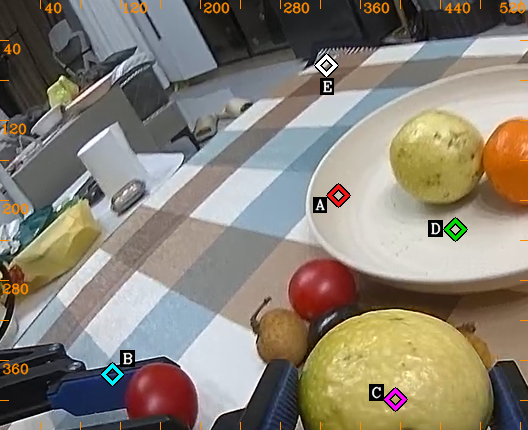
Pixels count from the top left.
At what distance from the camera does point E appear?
Approx. 515 millimetres
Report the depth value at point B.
Approx. 197 millimetres
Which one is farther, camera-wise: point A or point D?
Point A
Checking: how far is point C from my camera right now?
Approx. 82 millimetres
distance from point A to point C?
Approx. 172 millimetres
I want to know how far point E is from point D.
Approx. 364 millimetres
